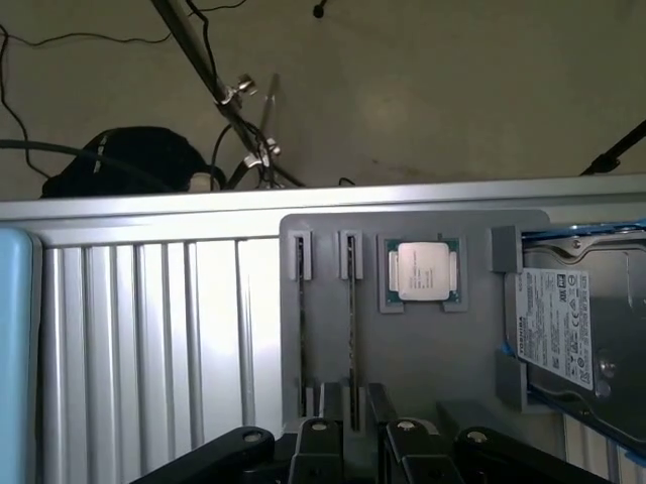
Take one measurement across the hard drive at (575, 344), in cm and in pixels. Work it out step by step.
Real size: about 10.2 cm
Edge pixels: (575, 235), (575, 416)
Size in pixels = 416 - 235 = 181 px
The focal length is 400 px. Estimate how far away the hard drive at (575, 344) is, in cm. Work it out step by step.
Distance from the camera = focal length * real size / size in pixels = 400 * 10.2 / 181 = 22.5 cm
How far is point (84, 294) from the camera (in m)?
0.303
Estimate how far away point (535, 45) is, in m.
1.204
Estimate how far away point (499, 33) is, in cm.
120.3
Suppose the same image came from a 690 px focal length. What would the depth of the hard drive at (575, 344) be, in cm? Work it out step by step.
Distance from the camera = focal length * real size / size in pixels = 690 * 10.2 / 181 = 38.9 cm
